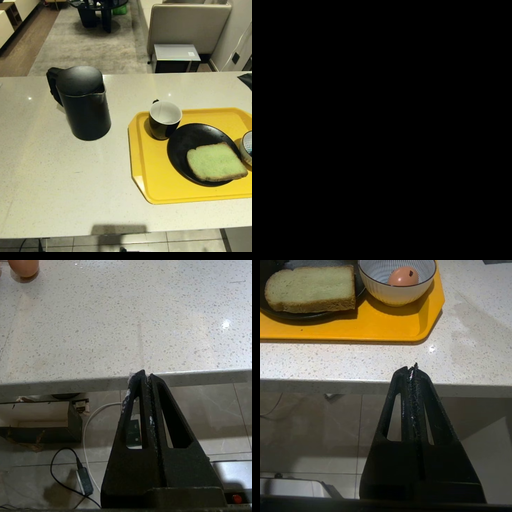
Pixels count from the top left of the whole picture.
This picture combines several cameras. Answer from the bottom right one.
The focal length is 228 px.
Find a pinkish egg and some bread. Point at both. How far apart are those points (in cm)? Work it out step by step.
Pinkish egg: pixel (403, 276), depth ≈ 34.2 cm
Bread: pixel (312, 287), depth ≈ 34.2 cm
Offset in the image plane ≈ 13.9 cm
Depth offset = 34.2 - 34.2 = 0.0 cm
Straight-line distance = √(offset in the image plane² + depth offset²) = √(13.9² + 0.0²) = 13.9 cm
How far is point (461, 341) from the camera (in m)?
0.35
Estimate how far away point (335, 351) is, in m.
0.33
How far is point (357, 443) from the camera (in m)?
1.11
